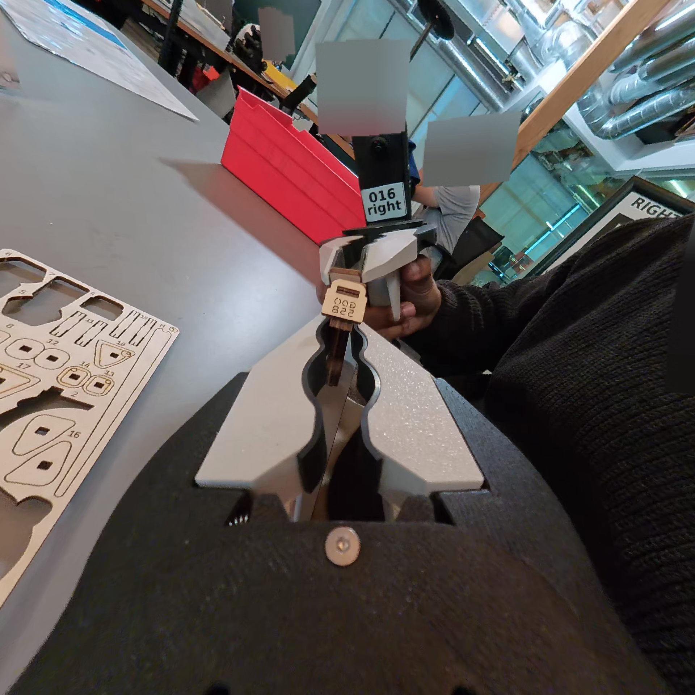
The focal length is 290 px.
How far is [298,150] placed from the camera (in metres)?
0.415

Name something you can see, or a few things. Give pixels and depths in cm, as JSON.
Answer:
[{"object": "grey table", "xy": [113, 188], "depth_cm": 25.3}, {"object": "punched-out wooden sheet", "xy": [75, 376], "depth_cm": 13.3}, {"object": "red bin", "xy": [286, 165], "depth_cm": 43.0}]

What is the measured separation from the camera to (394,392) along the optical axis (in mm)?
88

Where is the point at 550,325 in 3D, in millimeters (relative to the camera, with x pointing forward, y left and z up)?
(308, -214, 23)

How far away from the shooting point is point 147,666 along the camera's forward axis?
0.126ft

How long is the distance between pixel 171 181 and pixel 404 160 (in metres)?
0.257

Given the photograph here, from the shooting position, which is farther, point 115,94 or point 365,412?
point 115,94

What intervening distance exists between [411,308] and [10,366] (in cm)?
23.5

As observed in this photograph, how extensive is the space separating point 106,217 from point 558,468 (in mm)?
376

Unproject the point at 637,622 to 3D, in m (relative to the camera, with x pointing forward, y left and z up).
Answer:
(0.130, -0.130, -0.123)

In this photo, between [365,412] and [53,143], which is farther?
[53,143]

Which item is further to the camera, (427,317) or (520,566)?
(427,317)

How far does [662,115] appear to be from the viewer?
251.6 cm

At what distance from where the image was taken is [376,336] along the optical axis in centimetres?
11.6

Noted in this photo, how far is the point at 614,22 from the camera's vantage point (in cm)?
198.0

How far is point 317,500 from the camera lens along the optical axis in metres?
0.182

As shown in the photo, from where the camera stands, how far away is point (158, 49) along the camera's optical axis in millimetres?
3318

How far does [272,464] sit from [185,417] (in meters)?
0.118
